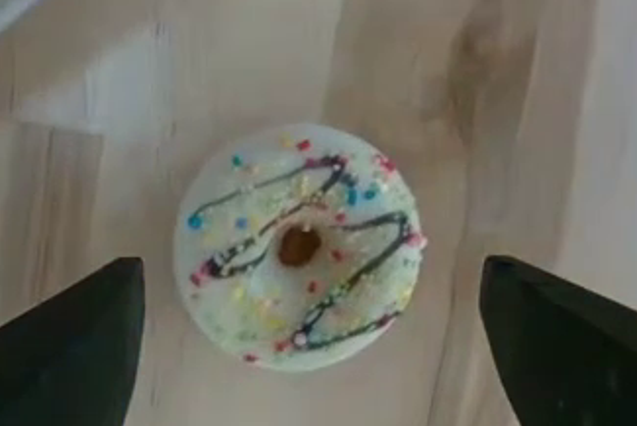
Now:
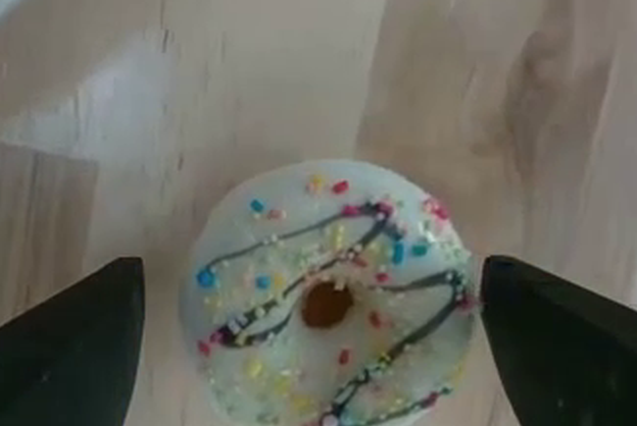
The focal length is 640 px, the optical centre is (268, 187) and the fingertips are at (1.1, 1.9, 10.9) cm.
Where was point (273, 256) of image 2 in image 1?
[249, 201]
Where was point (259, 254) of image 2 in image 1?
[238, 200]
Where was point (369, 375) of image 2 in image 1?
[332, 300]
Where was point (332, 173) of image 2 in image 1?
[297, 134]
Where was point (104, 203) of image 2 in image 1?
[109, 167]
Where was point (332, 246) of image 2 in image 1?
[298, 193]
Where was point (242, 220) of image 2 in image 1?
[224, 174]
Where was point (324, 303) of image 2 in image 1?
[296, 246]
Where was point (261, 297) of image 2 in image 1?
[240, 235]
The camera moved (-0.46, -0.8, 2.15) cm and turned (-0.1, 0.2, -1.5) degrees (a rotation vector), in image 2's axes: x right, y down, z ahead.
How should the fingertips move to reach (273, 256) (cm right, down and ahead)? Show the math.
Match in image 1: (249, 201)
Lens distortion: small
Without the rotation = (249, 201) rotated by (0.1, -0.2, 1.5) degrees = (246, 199)
Shift in y = 199 − 256 = -57 px
Pixels from centre = 199 − 187 = 12 px
Depth = (focal length × move down − pixels from centre × move ahead) / shift = (640 × (-0.8) − 12 × 2.15) / (-57) = (-512 − 25.8) / (-57) = -537.8 / (-57) = 9.4 cm
Right of the camera = (x − centre x) × depth / focal length = (273 − 268) × 9.4 / 640 = 0.1 cm
Down from the camera = (y − centre y) × depth / focal length = (256 − 187) × 9.4 / 640 = 1.0 cm
Offset = (right, down, depth) − fingertips = (0.1, 1.0, 9.4) − (1.1, 1.9, 10.9) = (-1.0, -0.9, -1.5) cm
Would the fingertips close on that exact spot? maybe
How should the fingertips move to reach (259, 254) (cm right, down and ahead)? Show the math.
Match in image 1: (238, 200)
Lens distortion: small
Without the rotation = (238, 200) rotated by (0.1, -0.2, 1.5) degrees = (235, 198)
Shift in y = 198 − 254 = -56 px
Pixels from centre = 198 − 187 = 11 px
Depth = (focal length × move down − pixels from centre × move ahead) / shift = (640 × (-0.8) − 11 × 2.15) / (-56) = (-512 − 23.65) / (-56) = -535.65 / (-56) = 9.6 cm
Right of the camera = (x − centre x) × depth / focal length = (259 − 268) × 9.6 / 640 = -0.1 cm
Down from the camera = (y − centre y) × depth / focal length = (254 − 187) × 9.6 / 640 = 1.0 cm
Offset = (right, down, depth) − fingertips = (-0.1, 1.0, 9.6) − (1.1, 1.9, 10.9) = (-1.2, -0.9, -1.3) cm
Would the fingertips close on that exact spot? maybe
